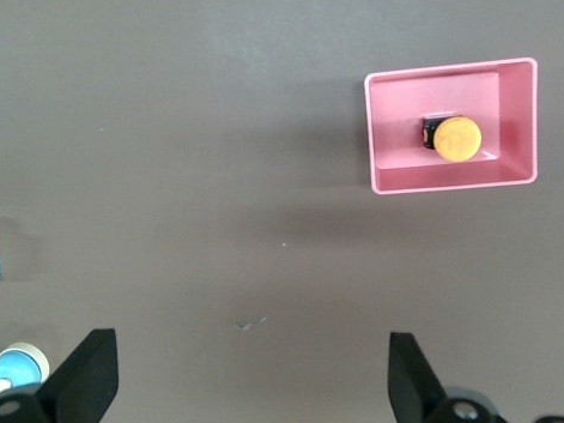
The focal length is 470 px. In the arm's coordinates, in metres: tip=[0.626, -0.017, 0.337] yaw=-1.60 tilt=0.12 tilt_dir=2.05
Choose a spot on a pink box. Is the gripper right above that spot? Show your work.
Pink box: pixel (493, 92)
Where the gripper would land: (309, 174)
Error right in the picture ≈ 0.186 m
Error up in the picture ≈ 0.085 m
Picture right, in the arm's axes = (cos(yaw), sin(yaw)) = (cos(-1.60), sin(-1.60)) = (-0.029, -1.000)
Picture up, in the arm's axes = (-sin(yaw), cos(yaw)) = (1.000, -0.029)
Move = error right × picture right + error up × picture up = 0.186 × (-0.029, -1.000) + 0.085 × (1.000, -0.029) = (0.080, -0.188) m
New position = tip + move = (0.626, -0.017) + (0.080, -0.188) = (0.706, -0.205) m
Distance to move = √(0.080² + (-0.188)²) = 0.204 m
Lined up (within 0.02 m)? 0.204 ≥ 0.02, so no
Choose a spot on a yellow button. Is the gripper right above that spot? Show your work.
Yellow button: pixel (459, 134)
Where the gripper would land: (309, 174)
Error right in the picture ≈ 0.133 m
Error up in the picture ≈ 0.051 m
Picture right, in the arm's axes = (cos(yaw), sin(yaw)) = (cos(-1.60), sin(-1.60)) = (-0.029, -1.000)
Picture up, in the arm's axes = (-sin(yaw), cos(yaw)) = (1.000, -0.029)
Move = error right × picture right + error up × picture up = 0.133 × (-0.029, -1.000) + 0.051 × (1.000, -0.029) = (0.047, -0.134) m
New position = tip + move = (0.626, -0.017) + (0.047, -0.134) = (0.673, -0.151) m
Distance to move = √(0.047² + (-0.134)²) = 0.142 m
Lined up (within 0.02 m)? 0.142 ≥ 0.02, so no
